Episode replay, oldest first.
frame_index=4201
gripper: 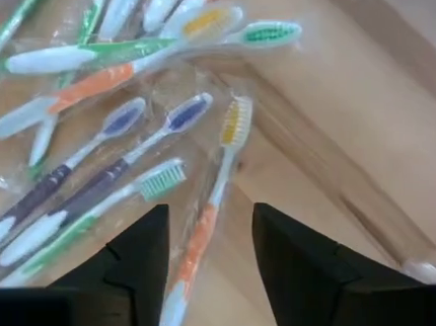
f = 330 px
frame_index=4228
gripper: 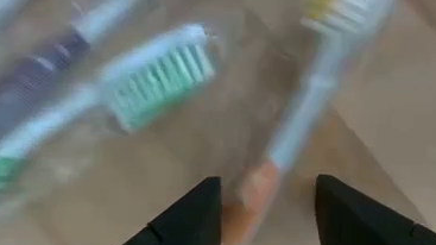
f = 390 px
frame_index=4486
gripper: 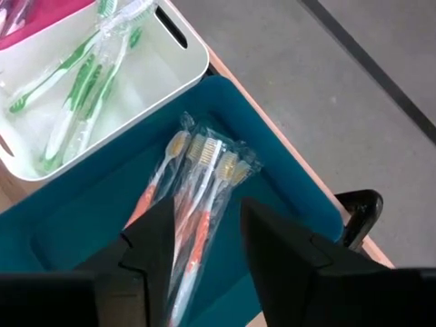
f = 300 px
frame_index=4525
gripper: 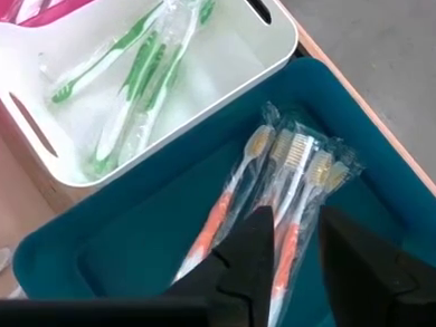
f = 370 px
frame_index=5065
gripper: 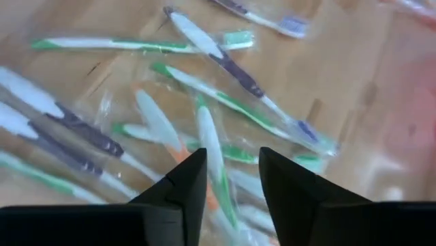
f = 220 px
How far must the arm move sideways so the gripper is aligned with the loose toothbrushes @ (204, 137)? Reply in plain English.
Should be 2.1 cm to the left.
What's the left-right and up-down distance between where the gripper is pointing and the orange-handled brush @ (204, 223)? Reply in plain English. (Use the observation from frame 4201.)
About 0.1 cm to the left and 4.7 cm down.
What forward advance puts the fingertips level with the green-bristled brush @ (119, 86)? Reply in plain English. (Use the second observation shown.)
0.6 cm more.
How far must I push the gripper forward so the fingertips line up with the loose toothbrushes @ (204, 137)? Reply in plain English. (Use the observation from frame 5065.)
Looks like 7.3 cm.
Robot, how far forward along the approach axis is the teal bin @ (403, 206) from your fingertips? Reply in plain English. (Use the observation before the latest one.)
Approx. 17.2 cm.
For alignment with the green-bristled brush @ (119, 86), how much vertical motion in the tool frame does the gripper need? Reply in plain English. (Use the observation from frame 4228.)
Nudge it 3.1 cm up.
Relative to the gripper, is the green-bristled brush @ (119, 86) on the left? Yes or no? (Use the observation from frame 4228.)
yes
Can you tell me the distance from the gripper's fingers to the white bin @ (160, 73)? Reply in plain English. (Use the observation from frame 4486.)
Approximately 26.5 cm.
